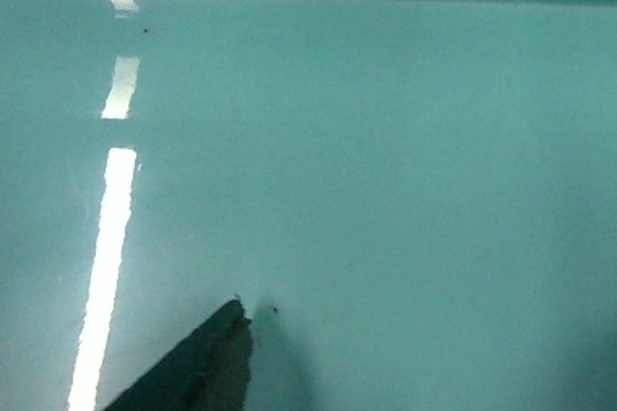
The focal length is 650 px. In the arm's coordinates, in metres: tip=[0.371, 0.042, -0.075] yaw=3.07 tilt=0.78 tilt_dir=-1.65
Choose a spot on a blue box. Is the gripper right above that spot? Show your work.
Blue box: at (398, 147)
Where the gripper would land: (460, 326)
Error right in the picture ≈ -0.010 m
Error up in the picture ≈ 0.030 m
Picture right, in the arm's axes = (cos(yaw), sin(yaw)) = (cos(3.07), sin(3.07)) = (-0.997, 0.072)
Picture up, in the arm's axes = (-sin(yaw), cos(yaw)) = (-0.072, -0.997)
Move = error right × picture right + error up × picture up = -0.010 × (-0.997, 0.072) + 0.030 × (-0.072, -0.997) = (0.008, -0.031) m
New position = tip + move = (0.371, 0.042) + (0.008, -0.031) = (0.379, 0.011) m
Distance to move = √(0.008² + (-0.031)²) = 0.032 m
Lined up (within 0.02 m)? 0.032 ≥ 0.02, so no
